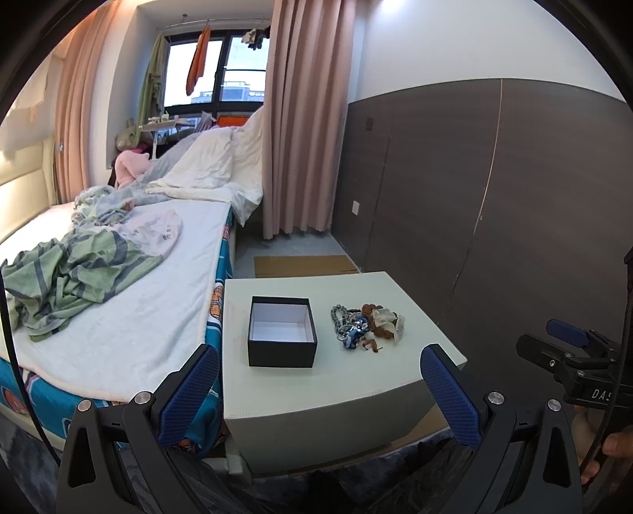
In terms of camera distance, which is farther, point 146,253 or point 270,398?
point 146,253

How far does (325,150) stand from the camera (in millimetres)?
1737

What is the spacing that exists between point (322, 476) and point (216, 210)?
3.762 feet

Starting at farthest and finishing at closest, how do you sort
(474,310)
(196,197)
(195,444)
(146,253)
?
1. (196,197)
2. (474,310)
3. (146,253)
4. (195,444)

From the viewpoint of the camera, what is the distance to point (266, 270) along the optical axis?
1533mm

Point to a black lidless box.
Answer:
(282, 336)

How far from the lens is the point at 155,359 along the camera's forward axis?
1.055ft

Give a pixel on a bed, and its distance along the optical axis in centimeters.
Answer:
(165, 290), 48.8 centimeters

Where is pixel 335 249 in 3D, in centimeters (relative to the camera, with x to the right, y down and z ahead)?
(14.0, -20.0, 193.5)

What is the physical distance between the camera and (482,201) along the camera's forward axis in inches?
27.13

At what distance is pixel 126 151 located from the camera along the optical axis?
1273mm

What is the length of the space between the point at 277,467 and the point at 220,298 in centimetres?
42.3

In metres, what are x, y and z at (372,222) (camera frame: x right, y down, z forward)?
(0.342, -0.325, 1.474)

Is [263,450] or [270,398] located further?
[263,450]

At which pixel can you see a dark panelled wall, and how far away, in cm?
(495, 197), 63.2 cm

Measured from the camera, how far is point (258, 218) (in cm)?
185.7

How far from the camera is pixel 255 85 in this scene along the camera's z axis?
2126 mm

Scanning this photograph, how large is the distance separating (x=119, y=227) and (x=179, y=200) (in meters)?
0.670

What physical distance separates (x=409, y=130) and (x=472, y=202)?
1.846 feet

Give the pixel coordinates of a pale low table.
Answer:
[340,380]

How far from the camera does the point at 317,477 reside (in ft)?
1.628
